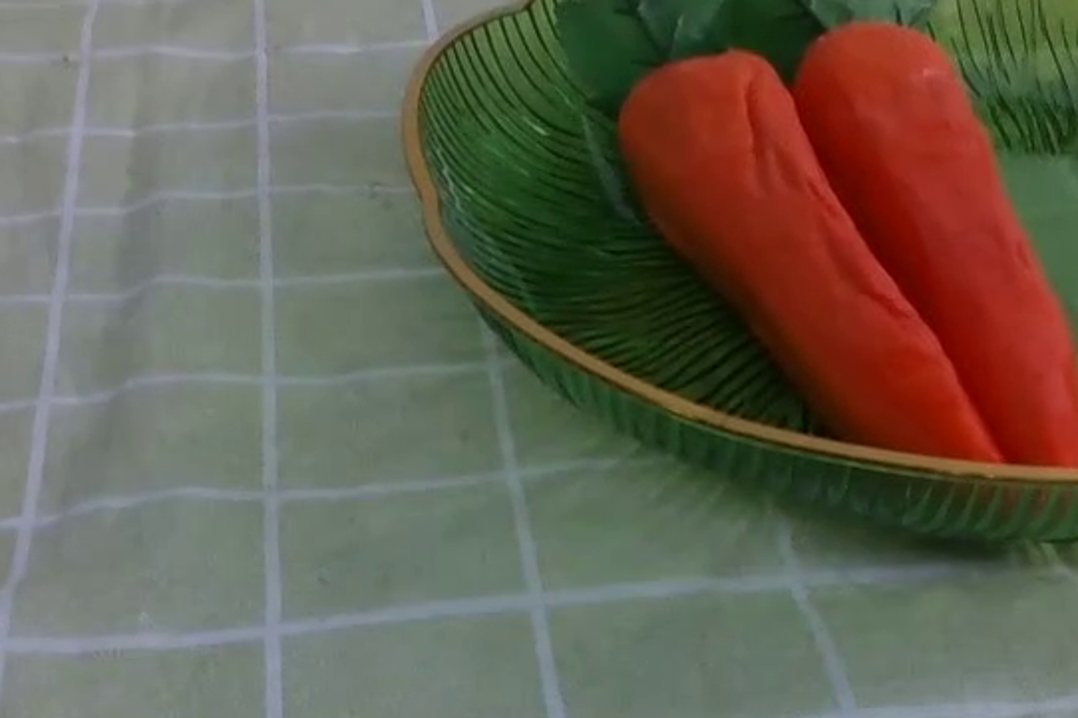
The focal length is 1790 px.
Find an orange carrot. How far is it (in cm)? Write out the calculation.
Position in the image: (890, 116)
Opposite edges: (893, 278), (1017, 216)
Apparent size = sqrt((1017 - 893)^2 + (278 - 216)^2) = 139 px
Real size: about 2.7 cm
Distance = focal length * real size / apparent size = 1790 * 2.7 / 139 = 34.8 cm
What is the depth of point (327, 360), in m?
0.378
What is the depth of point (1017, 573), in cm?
31.8
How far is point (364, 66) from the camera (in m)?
0.481
